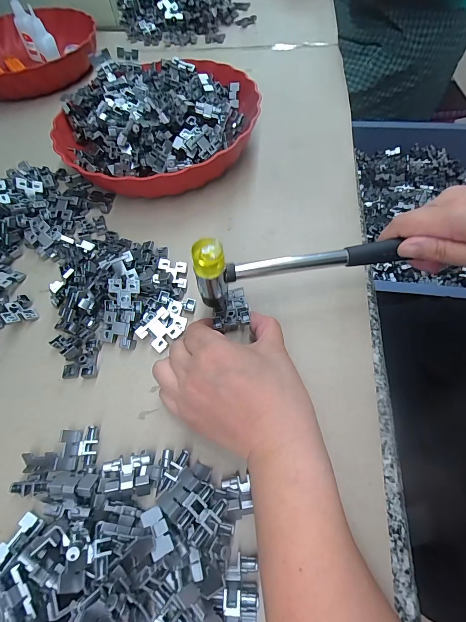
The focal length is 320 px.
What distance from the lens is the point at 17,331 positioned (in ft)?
0.967

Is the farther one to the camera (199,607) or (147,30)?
(147,30)

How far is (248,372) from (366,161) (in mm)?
678

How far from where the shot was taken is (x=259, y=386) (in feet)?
0.621

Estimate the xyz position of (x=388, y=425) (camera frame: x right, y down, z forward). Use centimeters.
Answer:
(11.4, 8.3, 23.2)

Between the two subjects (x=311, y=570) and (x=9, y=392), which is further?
(x=9, y=392)

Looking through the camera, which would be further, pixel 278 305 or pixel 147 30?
pixel 147 30

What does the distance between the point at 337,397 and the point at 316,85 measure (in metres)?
0.454

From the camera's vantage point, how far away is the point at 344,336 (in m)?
0.267

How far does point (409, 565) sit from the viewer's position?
19.2cm

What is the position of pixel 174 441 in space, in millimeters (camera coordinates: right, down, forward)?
(-44, 96, 235)

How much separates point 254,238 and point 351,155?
18.2cm

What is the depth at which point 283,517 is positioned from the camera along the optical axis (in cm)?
16.5

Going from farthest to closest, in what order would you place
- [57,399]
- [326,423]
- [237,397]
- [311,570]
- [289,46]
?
[289,46]
[57,399]
[326,423]
[237,397]
[311,570]

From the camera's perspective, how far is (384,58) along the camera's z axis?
2.327ft

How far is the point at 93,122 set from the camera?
14.65 inches

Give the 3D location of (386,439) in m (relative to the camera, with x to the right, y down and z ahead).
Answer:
(0.109, 0.092, 0.227)

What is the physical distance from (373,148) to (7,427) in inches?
30.68

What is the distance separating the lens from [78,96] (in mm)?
387

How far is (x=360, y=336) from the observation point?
267mm

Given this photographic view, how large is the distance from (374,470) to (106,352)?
226 millimetres

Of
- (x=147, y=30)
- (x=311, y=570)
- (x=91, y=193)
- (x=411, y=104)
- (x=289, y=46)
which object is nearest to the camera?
(x=311, y=570)

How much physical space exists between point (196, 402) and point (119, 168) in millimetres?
291
